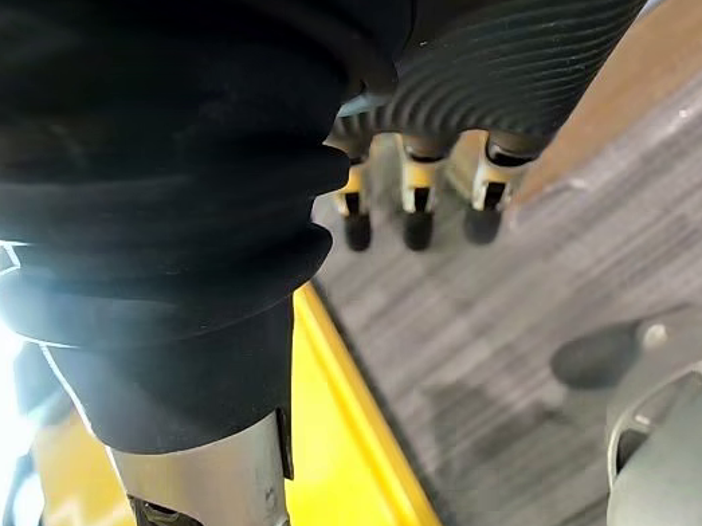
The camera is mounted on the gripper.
Which is nearest the camera out of point (473, 121) and the grey carpeted floor at (639, 223)?
Point (473, 121)

quick q: point (497, 184) under 0.4 m from the cam?
Yes

What's the spatial distance between the grey carpeted floor at (639, 223) and point (470, 460)?
0.387 m

Give an estimate of the distance between point (239, 458) and point (432, 494).
0.561 m

Which object lies further away from the lens, point (432, 494) or point (239, 458)?
Point (432, 494)

Which of point (470, 460) and point (369, 444) is at the greater distance from the camera?
Point (470, 460)

